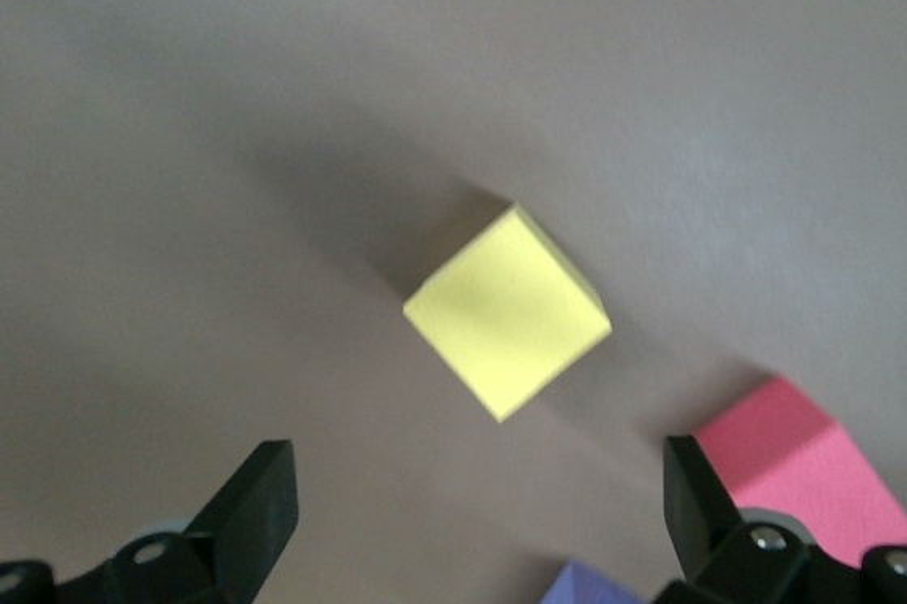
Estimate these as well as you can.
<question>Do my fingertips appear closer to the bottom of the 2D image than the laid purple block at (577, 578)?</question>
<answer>No.</answer>
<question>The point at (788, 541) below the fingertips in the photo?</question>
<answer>Yes.</answer>
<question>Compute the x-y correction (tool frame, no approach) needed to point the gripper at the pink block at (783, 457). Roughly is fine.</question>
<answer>Go 12 centimeters to the right and 5 centimeters down.</answer>
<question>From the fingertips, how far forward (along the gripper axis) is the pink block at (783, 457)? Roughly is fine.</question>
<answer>Looks like 8 centimeters.</answer>
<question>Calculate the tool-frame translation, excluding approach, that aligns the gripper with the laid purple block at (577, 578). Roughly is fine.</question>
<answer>The in-plane displacement from the gripper axis to the laid purple block at (577, 578) amounts to 4 centimeters to the right and 13 centimeters down.</answer>
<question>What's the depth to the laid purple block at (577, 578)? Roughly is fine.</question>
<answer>30 centimeters from the camera.</answer>
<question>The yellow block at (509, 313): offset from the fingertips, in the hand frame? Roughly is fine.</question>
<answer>Travel 1 centimeter to the right, 1 centimeter up and 8 centimeters forward.</answer>
